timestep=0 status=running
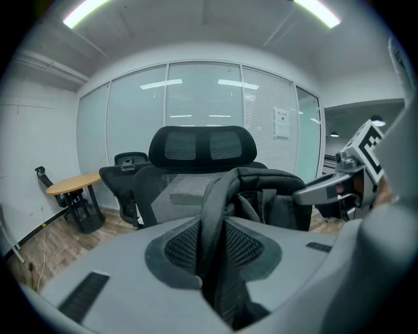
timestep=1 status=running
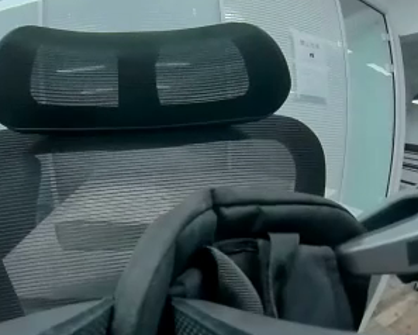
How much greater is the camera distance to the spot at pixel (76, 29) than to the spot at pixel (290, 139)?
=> 603 mm
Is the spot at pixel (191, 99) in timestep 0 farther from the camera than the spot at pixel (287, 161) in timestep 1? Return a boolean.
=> True
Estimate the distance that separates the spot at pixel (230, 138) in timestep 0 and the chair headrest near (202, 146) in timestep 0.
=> 105 mm
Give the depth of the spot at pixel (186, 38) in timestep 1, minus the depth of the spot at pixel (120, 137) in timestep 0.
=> -841 mm
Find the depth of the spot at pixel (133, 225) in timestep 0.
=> 720 mm
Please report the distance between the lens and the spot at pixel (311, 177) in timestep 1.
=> 334 mm
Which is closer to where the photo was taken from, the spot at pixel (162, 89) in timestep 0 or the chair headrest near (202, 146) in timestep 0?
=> The chair headrest near (202, 146) in timestep 0
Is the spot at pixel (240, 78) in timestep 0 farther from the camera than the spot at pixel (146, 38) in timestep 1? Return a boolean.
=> True
